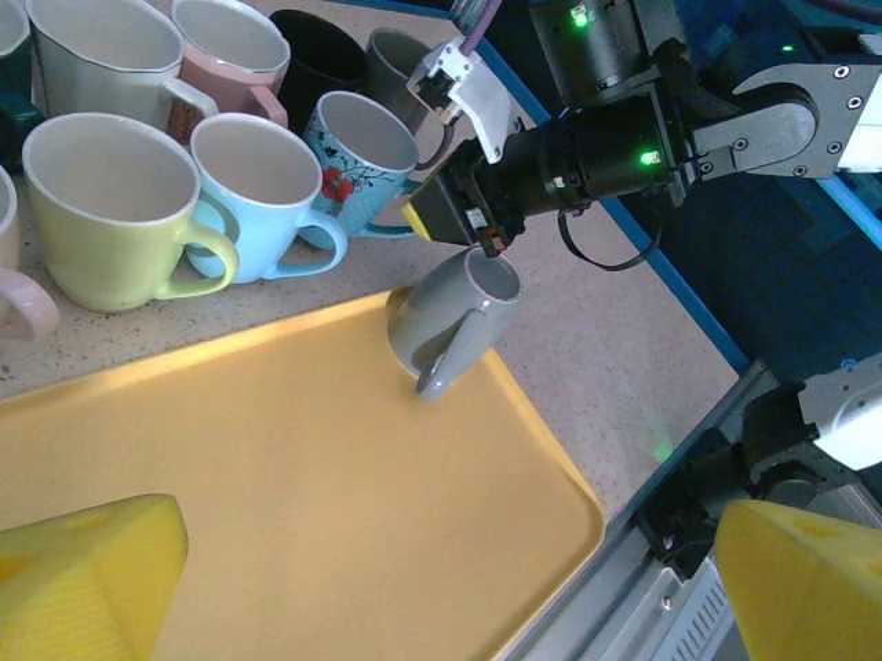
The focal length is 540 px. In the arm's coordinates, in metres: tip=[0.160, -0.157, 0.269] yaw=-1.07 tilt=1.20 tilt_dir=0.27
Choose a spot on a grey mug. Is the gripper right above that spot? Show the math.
Grey mug: pixel (455, 321)
Spot straight below the gripper: below the image
Offset right in the image ≈ 0.107 m
Offset up in the image ≈ 0.215 m
Image right, in the arm's axes = (cos(yaw), sin(yaw)) = (cos(-1.07), sin(-1.07)) = (0.480, -0.877)
Image up, in the arm's axes = (-sin(yaw), cos(yaw)) = (0.877, 0.480)
Move = offset right × image right + offset up × image up = 0.107 × (0.480, -0.877) + 0.215 × (0.877, 0.480) = (0.240, 0.009) m
Target = tip + move = (0.160, -0.157) + (0.240, 0.009) = (0.400, -0.148) m
Distance to move = √(0.240² + 0.009²) = 0.240 m
Lined up (within 0.02 m)? 0.240 ≥ 0.02, so no
